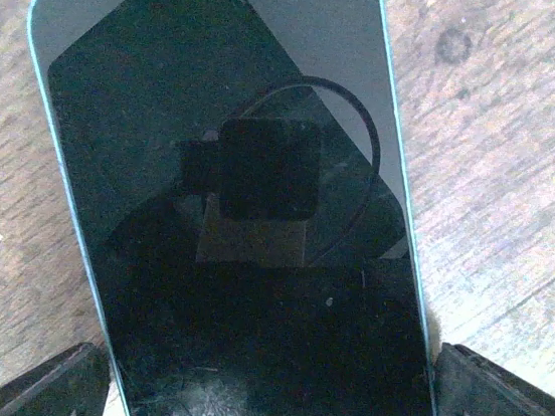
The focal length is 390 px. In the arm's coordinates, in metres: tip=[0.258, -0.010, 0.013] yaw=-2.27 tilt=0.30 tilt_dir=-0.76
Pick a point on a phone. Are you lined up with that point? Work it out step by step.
Phone: pixel (223, 124)
Where the gripper would land: (269, 368)
Error right in the picture: about -0.010 m
Error up in the picture: about 0.057 m
Picture right, in the arm's axes = (cos(yaw), sin(yaw)) = (cos(-2.27), sin(-2.27)) = (-0.644, -0.765)
Picture up, in the arm's axes = (-sin(yaw), cos(yaw)) = (0.765, -0.644)
Move = error right * picture right + error up * picture up = -0.010 * (-0.644, -0.765) + 0.057 * (0.765, -0.644) = (0.050, -0.029) m
Target = tip + move = (0.258, -0.010) + (0.050, -0.029) = (0.308, -0.039) m
Length of the move = sqrt(0.050^2 + (-0.029)^2) = 0.058 m
Lined up (within 0.02 m)? 0.058 >= 0.02, so no
